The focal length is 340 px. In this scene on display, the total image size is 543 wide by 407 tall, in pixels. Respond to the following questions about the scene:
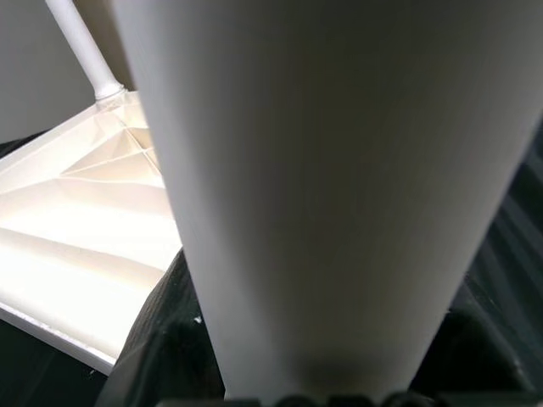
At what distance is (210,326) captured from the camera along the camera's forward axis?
61 mm

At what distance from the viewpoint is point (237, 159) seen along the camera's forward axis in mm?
48

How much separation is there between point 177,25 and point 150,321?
0.049 meters

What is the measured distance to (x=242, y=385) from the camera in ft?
0.205

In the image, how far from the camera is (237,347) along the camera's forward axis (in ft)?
0.198

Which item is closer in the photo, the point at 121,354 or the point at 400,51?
the point at 400,51

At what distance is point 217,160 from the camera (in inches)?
1.93

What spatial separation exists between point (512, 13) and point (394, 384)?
6.1cm

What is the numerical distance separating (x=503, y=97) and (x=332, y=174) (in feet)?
0.082

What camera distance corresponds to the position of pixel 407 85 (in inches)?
1.65

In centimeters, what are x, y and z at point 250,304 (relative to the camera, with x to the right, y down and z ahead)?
(-0.4, 1.9, 6.0)

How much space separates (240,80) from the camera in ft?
0.138

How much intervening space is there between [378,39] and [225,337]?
53mm

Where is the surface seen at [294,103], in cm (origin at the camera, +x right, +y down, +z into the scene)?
(0.3, -1.2, 4.2)

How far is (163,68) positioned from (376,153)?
3.1 centimetres

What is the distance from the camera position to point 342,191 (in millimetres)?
48

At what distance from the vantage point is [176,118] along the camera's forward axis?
1.94 inches

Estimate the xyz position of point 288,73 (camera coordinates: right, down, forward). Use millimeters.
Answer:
(2, -15, 41)
